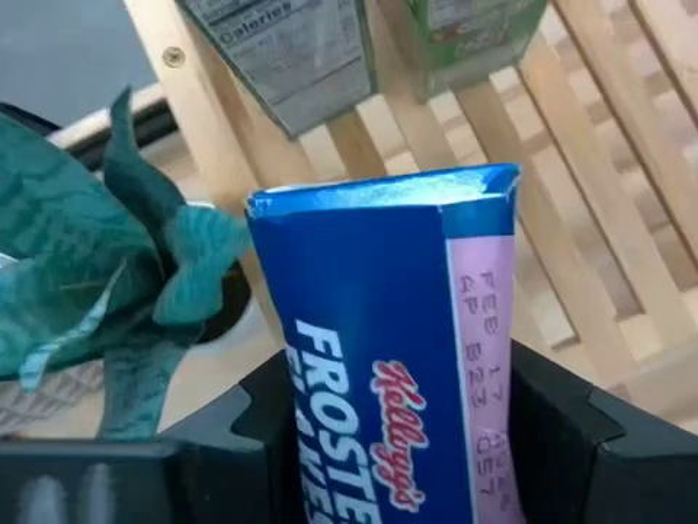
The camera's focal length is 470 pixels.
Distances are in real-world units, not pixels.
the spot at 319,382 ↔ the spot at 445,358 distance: 1.7 centimeters
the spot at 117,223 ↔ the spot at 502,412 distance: 20.9 centimeters
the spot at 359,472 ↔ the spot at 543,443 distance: 2.8 centimeters
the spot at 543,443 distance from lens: 7.0 centimeters
